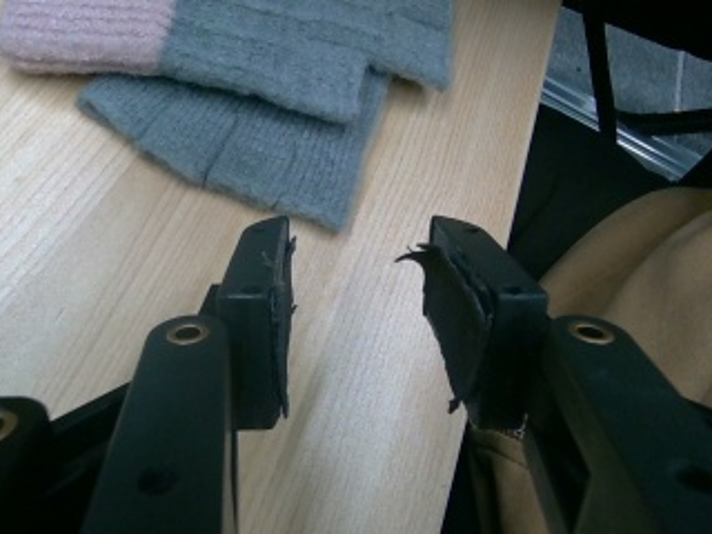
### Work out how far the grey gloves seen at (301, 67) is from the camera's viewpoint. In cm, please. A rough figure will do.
17

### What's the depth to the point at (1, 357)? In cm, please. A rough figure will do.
12

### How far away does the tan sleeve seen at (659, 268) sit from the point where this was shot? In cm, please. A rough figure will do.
20

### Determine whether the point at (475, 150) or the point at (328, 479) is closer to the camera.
point at (328, 479)

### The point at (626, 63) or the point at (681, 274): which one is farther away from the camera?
point at (626, 63)

